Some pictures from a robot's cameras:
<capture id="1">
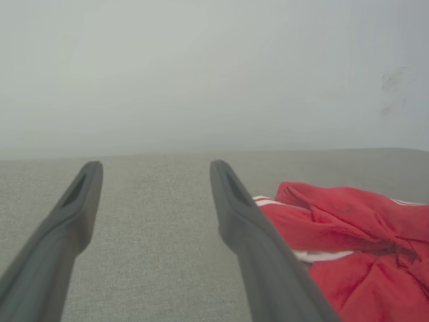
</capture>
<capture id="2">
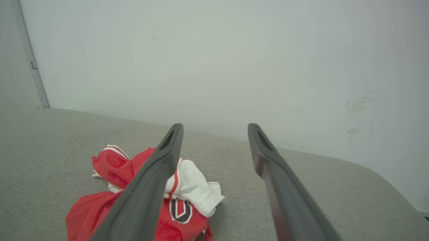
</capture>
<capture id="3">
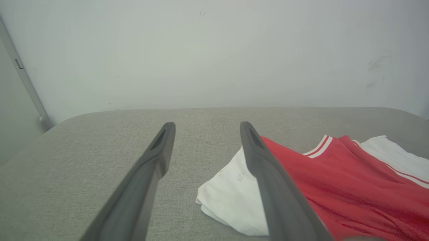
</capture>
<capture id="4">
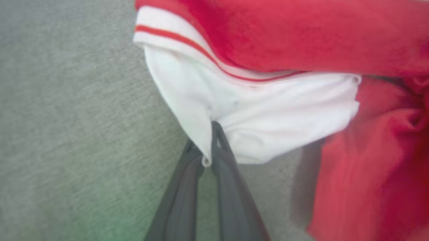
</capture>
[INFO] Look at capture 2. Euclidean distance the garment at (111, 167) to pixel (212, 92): 442 mm
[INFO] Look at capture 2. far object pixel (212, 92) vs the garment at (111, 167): pixel (212, 92)
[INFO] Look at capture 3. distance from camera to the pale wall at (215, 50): 580 mm
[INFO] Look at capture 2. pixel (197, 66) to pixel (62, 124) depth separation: 155 mm
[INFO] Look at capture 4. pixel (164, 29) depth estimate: 67 mm
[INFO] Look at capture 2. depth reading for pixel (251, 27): 514 mm
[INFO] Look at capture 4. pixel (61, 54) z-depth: 107 mm
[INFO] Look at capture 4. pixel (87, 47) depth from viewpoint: 109 mm
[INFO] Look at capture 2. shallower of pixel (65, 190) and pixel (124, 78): pixel (65, 190)
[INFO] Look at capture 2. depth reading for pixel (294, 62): 522 mm
